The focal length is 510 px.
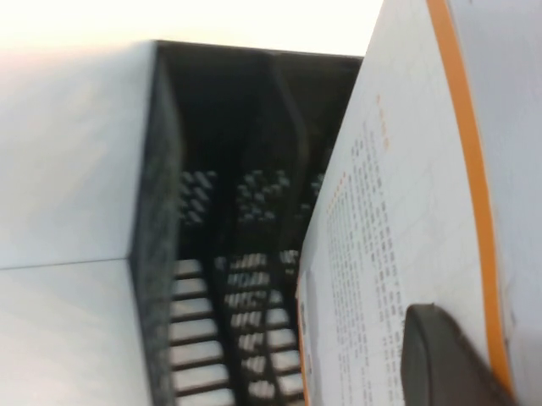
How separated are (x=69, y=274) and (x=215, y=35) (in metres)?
0.299

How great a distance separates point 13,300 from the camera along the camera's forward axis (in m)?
0.489

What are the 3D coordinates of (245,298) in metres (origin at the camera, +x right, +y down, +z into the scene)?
(-0.020, 0.079, 0.458)

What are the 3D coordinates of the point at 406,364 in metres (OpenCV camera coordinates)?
(0.030, 0.033, 0.111)

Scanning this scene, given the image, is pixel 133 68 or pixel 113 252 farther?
pixel 113 252

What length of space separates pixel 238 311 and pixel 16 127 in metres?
0.241

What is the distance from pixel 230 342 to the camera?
0.497 metres

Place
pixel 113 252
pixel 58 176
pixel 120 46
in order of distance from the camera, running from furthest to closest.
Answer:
pixel 113 252 > pixel 58 176 > pixel 120 46

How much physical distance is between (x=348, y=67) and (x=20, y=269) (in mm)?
362

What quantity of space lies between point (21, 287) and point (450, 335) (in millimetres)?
487

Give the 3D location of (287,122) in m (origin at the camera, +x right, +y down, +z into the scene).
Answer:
(0.014, -0.061, 0.356)

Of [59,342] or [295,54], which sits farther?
[59,342]

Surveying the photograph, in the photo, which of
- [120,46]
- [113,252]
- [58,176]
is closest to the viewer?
[120,46]

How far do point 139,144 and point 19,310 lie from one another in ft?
0.703

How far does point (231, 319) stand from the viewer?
49.1 centimetres

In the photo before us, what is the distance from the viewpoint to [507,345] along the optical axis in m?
0.084

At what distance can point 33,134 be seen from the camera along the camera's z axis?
0.371 meters

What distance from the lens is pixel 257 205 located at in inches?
16.31

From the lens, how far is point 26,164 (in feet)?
1.289

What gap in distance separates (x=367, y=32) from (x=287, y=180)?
0.129m

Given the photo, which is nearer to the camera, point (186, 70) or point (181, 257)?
point (186, 70)

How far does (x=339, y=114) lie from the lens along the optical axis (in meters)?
0.444

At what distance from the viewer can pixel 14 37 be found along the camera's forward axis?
309 mm
